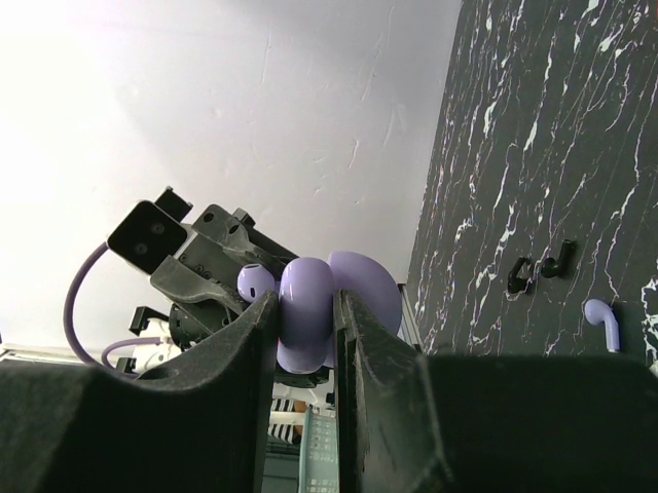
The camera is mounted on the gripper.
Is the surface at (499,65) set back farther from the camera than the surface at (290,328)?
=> Yes
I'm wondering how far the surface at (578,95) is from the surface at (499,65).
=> 0.193 metres
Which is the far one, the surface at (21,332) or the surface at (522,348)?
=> The surface at (21,332)
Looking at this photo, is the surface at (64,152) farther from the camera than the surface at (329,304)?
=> Yes
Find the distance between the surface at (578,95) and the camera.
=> 0.299 metres
